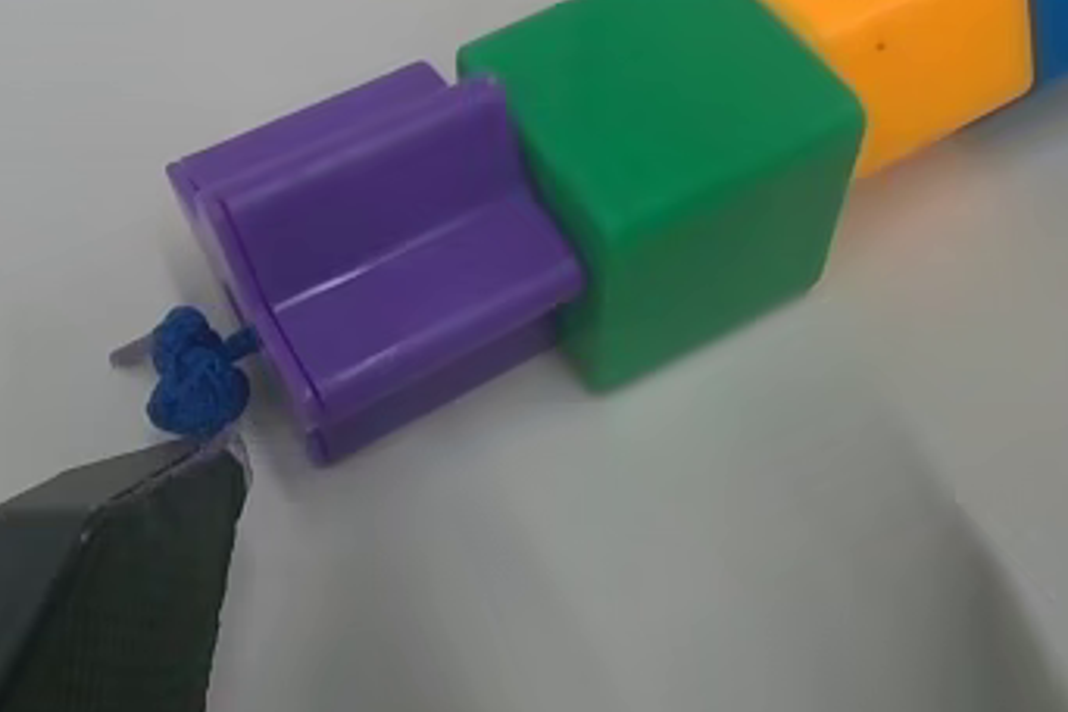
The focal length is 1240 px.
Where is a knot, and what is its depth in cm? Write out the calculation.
Position in the image: (188, 376)
Endpoints: (160, 325), (235, 421)
Size in the image = sqrt((235 - 160)^2 + (421 - 325)^2) = 122 px
Real size ≈ 1.4 cm
Depth = focal length * real size / size in the image = 1240 * 1.4 / 122 = 14.2 cm
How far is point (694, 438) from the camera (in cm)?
13.9
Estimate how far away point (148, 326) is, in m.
0.14
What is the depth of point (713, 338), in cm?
14.7
